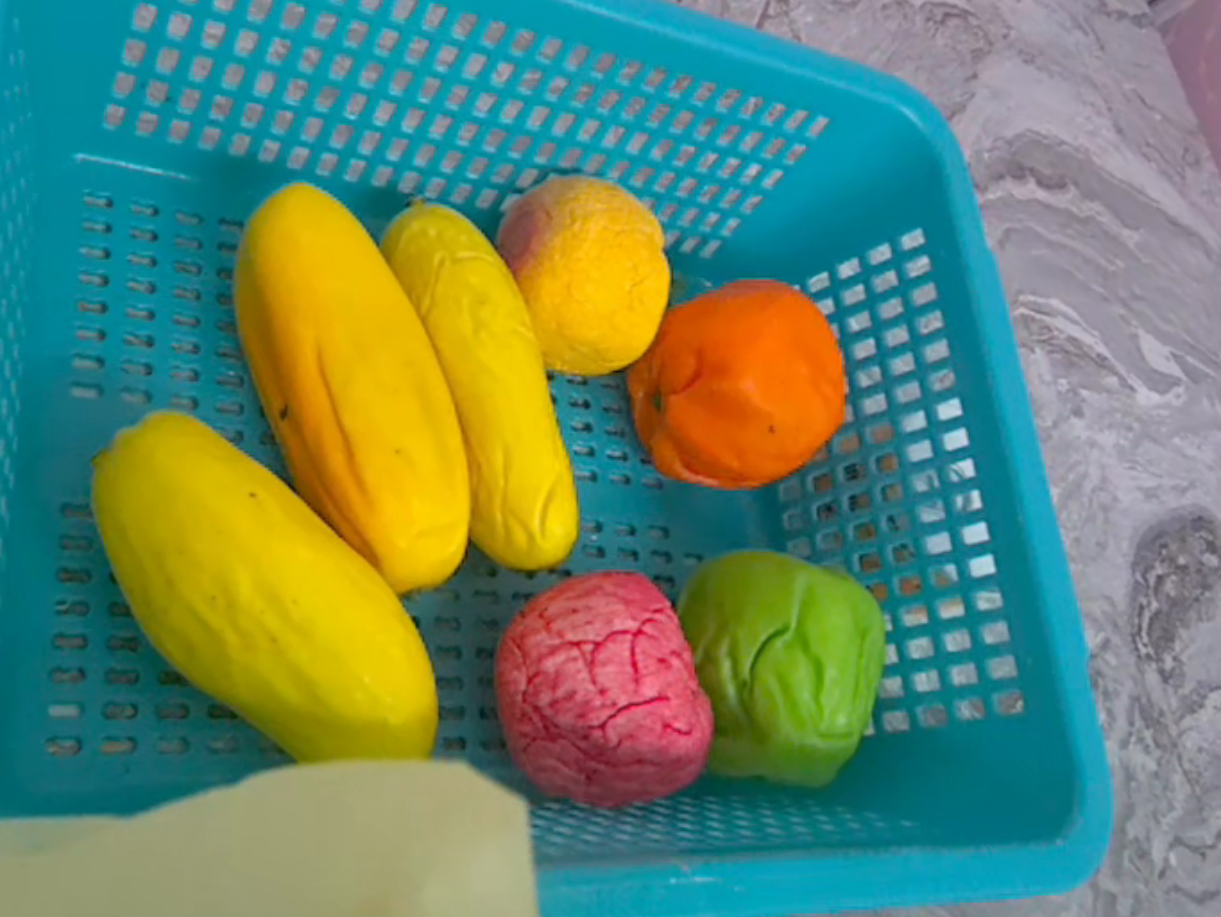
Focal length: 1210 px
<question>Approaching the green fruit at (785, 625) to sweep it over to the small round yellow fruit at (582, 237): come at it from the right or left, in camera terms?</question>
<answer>right</answer>
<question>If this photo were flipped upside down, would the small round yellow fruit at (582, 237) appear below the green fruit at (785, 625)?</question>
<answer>yes</answer>
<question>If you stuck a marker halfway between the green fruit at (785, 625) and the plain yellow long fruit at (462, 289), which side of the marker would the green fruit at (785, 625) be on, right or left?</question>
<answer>right</answer>
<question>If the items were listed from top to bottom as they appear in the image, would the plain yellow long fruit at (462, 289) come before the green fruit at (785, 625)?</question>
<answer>yes</answer>
